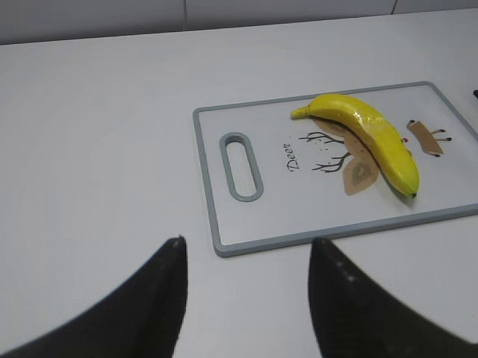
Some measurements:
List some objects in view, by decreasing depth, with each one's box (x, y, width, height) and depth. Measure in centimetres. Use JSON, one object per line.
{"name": "yellow banana", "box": [291, 94, 128, 104], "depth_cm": 43.4}
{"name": "white cutting board", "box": [194, 82, 284, 175], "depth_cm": 41.8}

